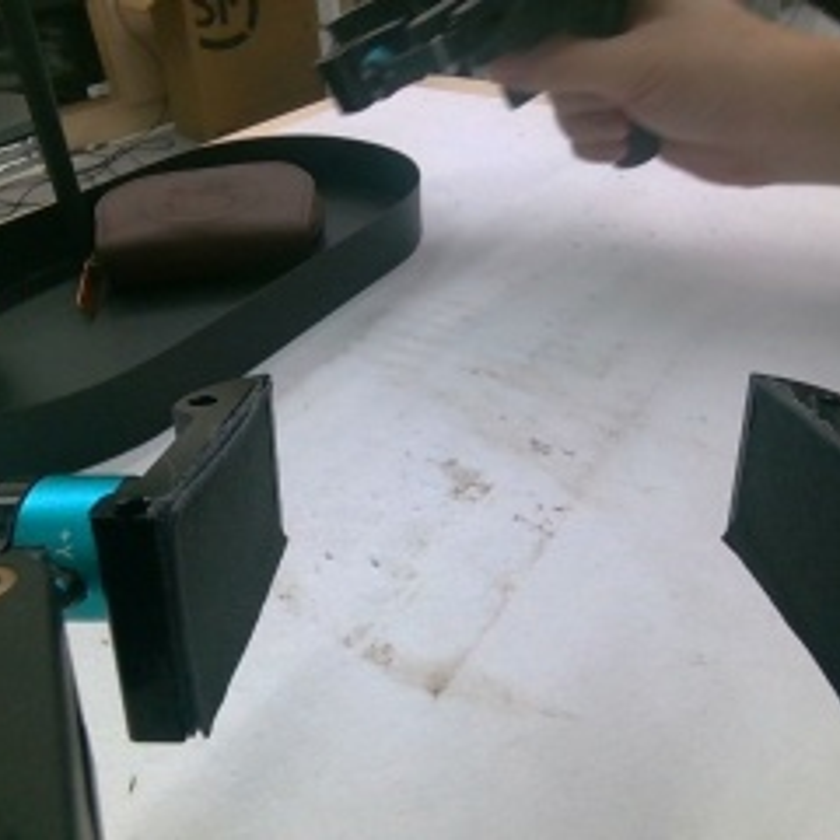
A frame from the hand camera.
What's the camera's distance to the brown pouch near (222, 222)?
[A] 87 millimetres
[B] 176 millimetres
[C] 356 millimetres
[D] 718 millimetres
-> [C] 356 millimetres
